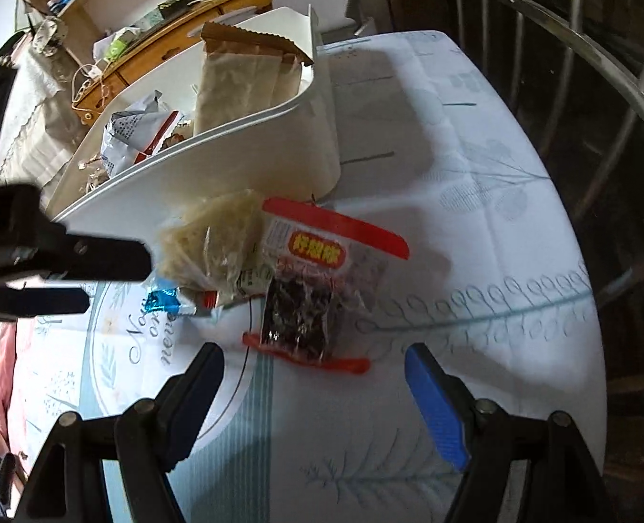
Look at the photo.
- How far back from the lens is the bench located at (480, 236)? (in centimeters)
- 17 centimeters
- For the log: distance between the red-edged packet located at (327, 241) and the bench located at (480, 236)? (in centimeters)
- 10 centimeters
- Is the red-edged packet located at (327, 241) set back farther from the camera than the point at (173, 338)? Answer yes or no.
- No
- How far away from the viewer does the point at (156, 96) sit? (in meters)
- 0.21 meters
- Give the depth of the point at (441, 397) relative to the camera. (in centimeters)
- 8 centimeters
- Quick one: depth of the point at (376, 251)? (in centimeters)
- 14 centimeters
